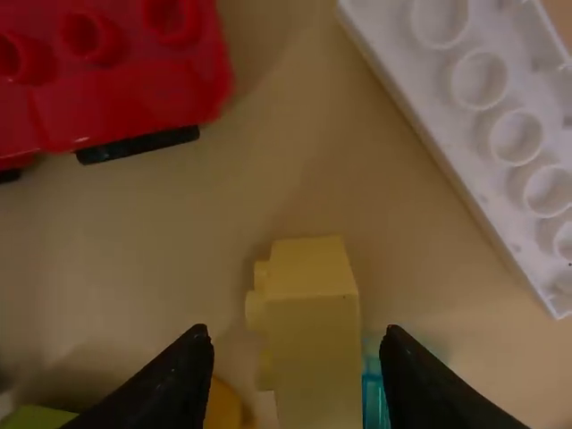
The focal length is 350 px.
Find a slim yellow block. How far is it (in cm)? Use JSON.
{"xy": [302, 304], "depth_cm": 7.2}
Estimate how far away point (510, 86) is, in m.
0.078
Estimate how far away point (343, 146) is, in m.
0.092
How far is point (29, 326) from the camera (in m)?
0.112
